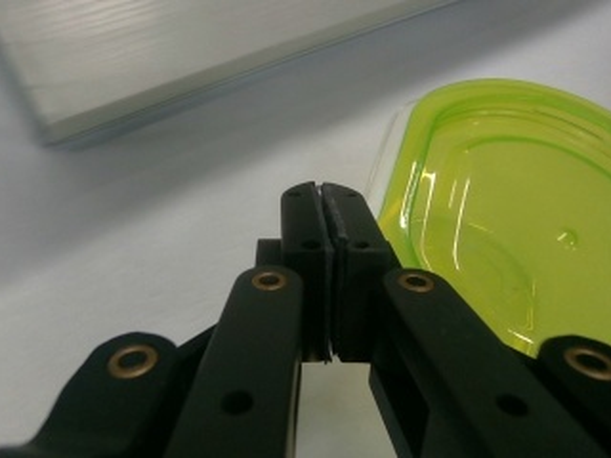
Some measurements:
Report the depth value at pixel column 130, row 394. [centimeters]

5.4

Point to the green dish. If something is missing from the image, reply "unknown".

column 545, row 229

